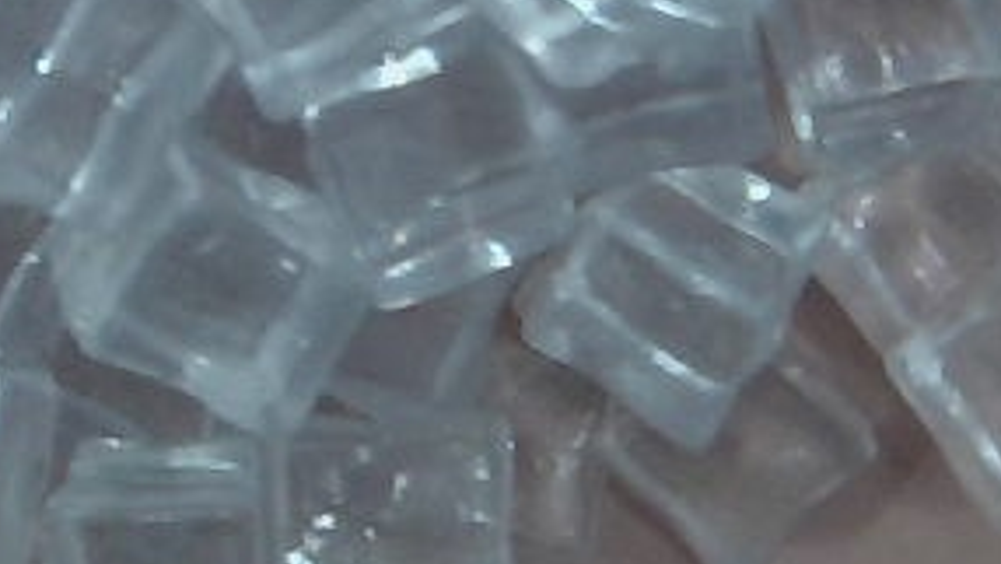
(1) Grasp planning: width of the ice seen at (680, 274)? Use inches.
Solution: Approx. 1 in
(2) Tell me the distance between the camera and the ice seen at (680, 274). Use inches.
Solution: Approx. 7 in
